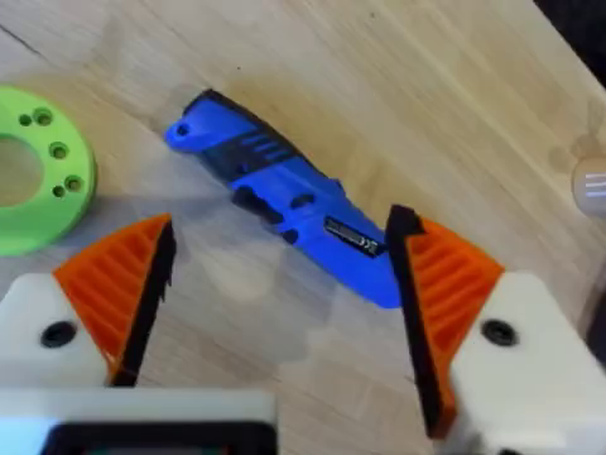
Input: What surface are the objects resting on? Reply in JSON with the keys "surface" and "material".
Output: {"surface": "tabletop or similar flat surface", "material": "light wood"}
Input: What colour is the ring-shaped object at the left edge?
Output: Bright lime green
Input: I'm trying to figure out if the spot at (301, 99) or the spot at (426, 197) is closer to the camera. Which?
Output: Pretty sure it's the spot at (301, 99).
Input: I'd like to know which is nearer the camera: the spot at (355, 260) or the spot at (487, 240).
Output: It looks like the spot at (355, 260) is nearer.
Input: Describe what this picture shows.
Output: A gripper with two white and orange fingers is held over a light wooden surface where a blue and black utility knife lies, with part of a round, ring-shaped object at the left.
Input: Compare the depth of the spot at (419, 99) and the spot @ (282, 196); which is closer to the camera?
Output: Going with the spot @ (282, 196).
Input: Along the viewing direction, how far away is the spot at (99, 292)?
Output: The depth is 5.1in.
